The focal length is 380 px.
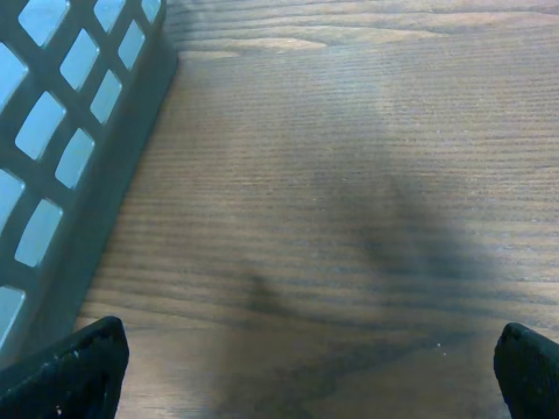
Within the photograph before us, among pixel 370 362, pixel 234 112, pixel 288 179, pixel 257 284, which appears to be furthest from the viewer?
pixel 234 112

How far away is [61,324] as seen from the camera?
18.5cm

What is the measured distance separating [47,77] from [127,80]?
54 mm

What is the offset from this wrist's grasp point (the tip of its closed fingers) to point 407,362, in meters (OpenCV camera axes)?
(0.046, 0.029, 0.057)

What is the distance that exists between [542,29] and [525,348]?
221mm

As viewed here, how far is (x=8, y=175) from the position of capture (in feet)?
0.47

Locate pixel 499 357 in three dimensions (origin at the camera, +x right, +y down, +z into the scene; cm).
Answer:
(5.5, 3.7, 8.9)

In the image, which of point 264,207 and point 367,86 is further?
point 367,86

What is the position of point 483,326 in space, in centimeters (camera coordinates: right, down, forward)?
(8.5, 4.9, 15.1)

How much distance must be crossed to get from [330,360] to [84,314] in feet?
0.41

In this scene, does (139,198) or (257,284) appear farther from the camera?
(139,198)

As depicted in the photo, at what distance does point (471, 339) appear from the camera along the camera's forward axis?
0.15 metres

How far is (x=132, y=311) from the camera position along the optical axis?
19.1 cm

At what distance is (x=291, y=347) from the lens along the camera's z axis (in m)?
0.17

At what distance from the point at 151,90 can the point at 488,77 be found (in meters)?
0.20

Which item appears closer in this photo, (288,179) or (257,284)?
(257,284)

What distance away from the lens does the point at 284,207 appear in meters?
0.20

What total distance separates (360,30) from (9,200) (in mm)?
217

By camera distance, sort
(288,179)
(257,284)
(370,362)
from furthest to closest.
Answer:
(288,179) → (257,284) → (370,362)

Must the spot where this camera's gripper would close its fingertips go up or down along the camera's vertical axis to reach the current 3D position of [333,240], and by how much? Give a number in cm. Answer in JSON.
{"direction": "up", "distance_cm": 1.9}

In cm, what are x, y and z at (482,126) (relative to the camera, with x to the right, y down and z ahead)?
(10.9, -4.5, 19.4)

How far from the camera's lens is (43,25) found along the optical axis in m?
0.15

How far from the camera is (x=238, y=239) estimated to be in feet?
0.64

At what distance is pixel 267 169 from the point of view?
0.694 ft

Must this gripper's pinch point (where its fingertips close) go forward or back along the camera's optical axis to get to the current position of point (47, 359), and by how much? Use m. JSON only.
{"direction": "back", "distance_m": 0.018}

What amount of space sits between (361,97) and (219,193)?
100 mm

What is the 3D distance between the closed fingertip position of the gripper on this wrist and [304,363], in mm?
74
